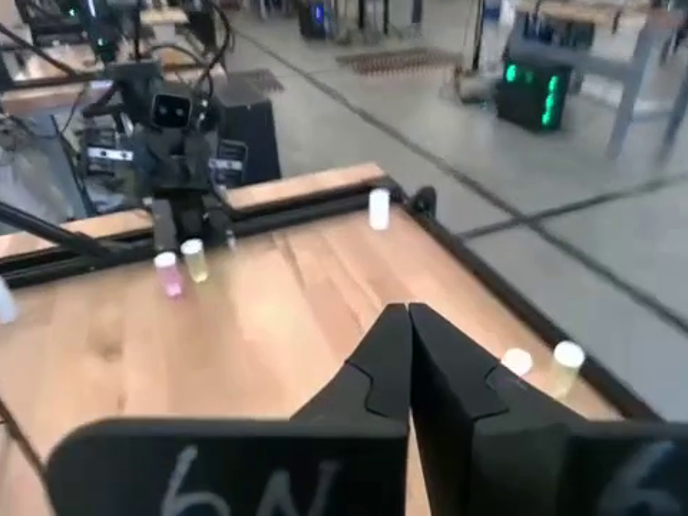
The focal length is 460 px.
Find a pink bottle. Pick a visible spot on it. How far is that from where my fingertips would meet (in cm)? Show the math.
Where the fingertips would meet: pixel (399, 333), depth ≈ 10.9 cm
Pink bottle: pixel (165, 260), depth ≈ 63.8 cm
Ahead = object depth - fingertip depth = 63.8 - 10.9 = 52.9 cm
Right of the fingertips ≈ -27.4 cm
Down from the fingertips ≈ -1.1 cm
Straight-line distance = √(ahead² + right² + down²) = √(52.9² + (-27.4)² + (-1.1)²) = 59.6 cm
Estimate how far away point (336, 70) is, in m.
5.394
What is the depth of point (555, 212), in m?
2.798
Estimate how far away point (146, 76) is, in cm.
56.0
